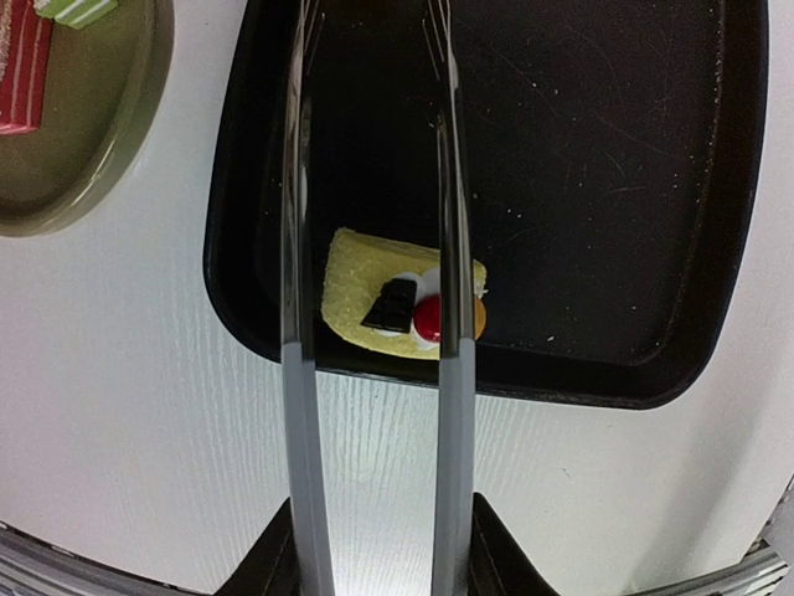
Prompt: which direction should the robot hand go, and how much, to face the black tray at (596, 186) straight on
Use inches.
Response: right: 3.8 and up: 2.2

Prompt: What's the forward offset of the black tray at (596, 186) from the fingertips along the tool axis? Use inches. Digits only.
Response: 4.6

